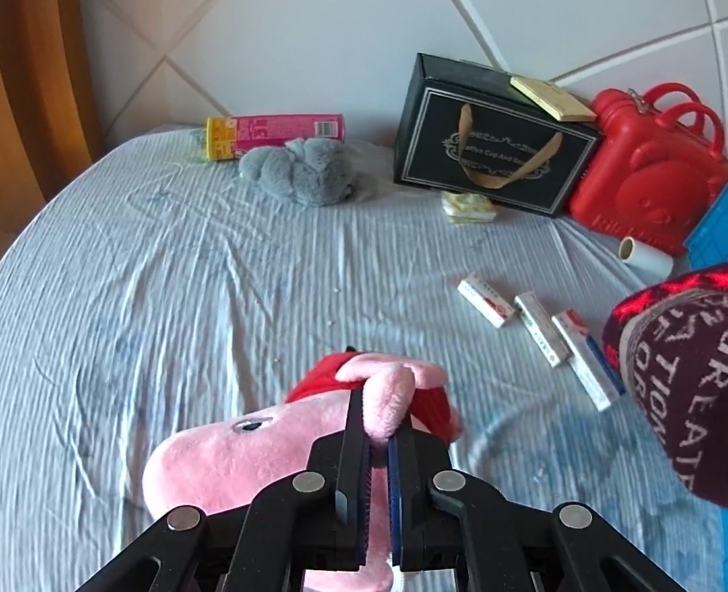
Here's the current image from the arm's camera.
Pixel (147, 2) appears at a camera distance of 46cm.
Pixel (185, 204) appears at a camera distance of 53cm.
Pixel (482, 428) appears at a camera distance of 40cm.
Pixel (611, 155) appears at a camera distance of 50cm.
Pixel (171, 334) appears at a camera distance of 41cm.
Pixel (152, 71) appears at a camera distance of 57cm.
